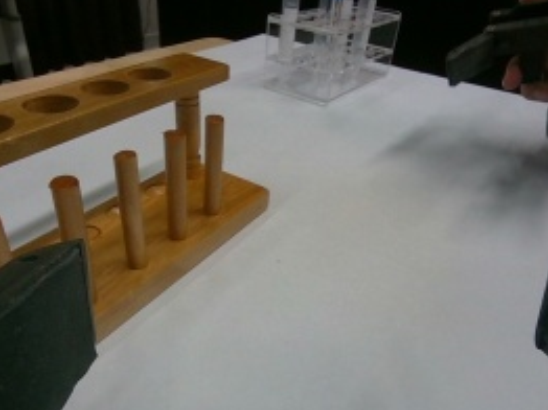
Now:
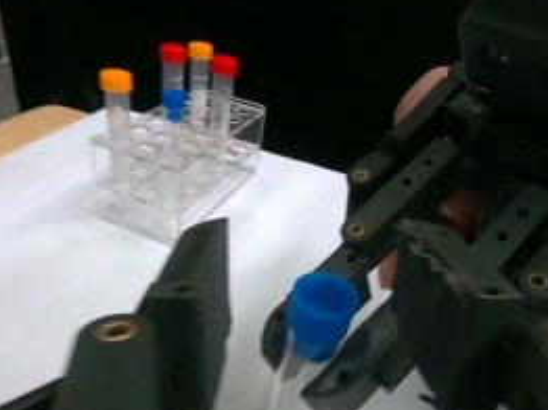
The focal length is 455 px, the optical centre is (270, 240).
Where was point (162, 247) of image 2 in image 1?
[313, 106]
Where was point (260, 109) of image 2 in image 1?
[397, 15]
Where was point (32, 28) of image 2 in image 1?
[181, 8]
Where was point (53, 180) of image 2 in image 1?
hidden
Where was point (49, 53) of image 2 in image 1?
[192, 30]
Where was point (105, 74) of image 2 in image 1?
out of view
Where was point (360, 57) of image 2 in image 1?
[485, 8]
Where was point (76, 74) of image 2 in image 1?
hidden
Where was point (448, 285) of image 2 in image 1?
on the gripper
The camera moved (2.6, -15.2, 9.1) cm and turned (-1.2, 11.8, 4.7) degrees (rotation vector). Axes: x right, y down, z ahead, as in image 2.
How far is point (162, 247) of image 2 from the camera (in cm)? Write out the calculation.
In image 1: (313, 106)
Lens distortion: small
Without the rotation = (313, 106) rotated by (1.2, -11.8, -4.7) degrees = (207, 96)
Parallax in y = 96 - 247 = -151 px
Pixels from centre = 96 - 240 = -144 px
Depth = (focal length · move down - pixels from centre · move ahead) / parallax = (455 · (-15.2) - (-144) · 9.1) / (-151) = (-6916 - (-1310.4)) / (-151) = -5605.6 / (-151) = 37.1 cm
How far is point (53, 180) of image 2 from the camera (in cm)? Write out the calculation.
In image 1: hidden, so can't triangulate
Depth ≈ 42.4 cm
